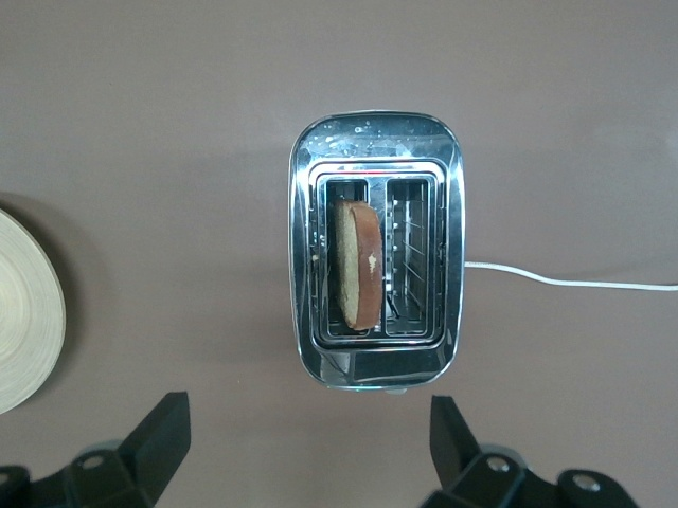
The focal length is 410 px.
Aligning the fingers with the toaster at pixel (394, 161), as seen in the wrist camera, takes a vertical move of 11.7cm up.
To line up with the toaster, the gripper must shift right.
With the gripper as reference, the bread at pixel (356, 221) sits to the right.
